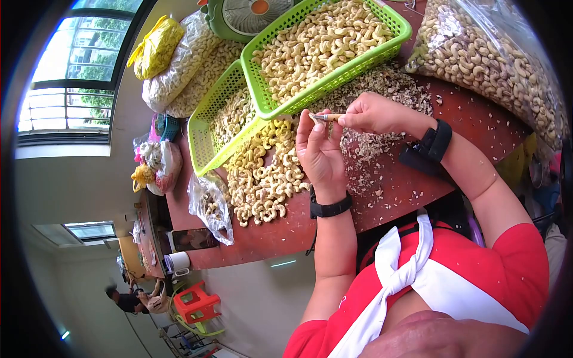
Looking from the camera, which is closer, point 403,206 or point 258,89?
point 403,206

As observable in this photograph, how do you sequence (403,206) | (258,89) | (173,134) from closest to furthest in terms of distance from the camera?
1. (403,206)
2. (258,89)
3. (173,134)

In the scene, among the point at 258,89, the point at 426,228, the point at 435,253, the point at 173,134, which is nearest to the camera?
the point at 435,253

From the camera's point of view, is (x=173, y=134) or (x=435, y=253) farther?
(x=173, y=134)

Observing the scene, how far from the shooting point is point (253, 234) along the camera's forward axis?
49.9 cm

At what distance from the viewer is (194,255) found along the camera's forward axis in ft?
2.423

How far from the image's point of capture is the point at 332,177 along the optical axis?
0.281m

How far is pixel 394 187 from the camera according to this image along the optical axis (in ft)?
0.981

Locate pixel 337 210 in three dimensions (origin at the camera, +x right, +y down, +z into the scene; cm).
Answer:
(6.9, 5.1, 29.5)

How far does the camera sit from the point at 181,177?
2.540ft

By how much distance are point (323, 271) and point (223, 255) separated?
1.423 feet

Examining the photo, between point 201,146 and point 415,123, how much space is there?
0.618 metres

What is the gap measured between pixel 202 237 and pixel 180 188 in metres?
0.362

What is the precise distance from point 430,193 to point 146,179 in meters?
1.013

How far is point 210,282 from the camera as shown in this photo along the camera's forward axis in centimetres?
172.4

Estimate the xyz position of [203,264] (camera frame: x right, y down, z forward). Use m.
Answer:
(-0.414, 0.383, 0.696)

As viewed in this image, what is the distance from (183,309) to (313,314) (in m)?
1.968

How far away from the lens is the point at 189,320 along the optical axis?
136.4 cm

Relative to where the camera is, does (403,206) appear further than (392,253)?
Yes

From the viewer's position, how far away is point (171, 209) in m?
0.869

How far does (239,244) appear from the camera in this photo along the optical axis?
538 mm

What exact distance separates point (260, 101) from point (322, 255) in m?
0.340

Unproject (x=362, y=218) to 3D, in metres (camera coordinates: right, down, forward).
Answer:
(0.130, 0.074, 0.333)
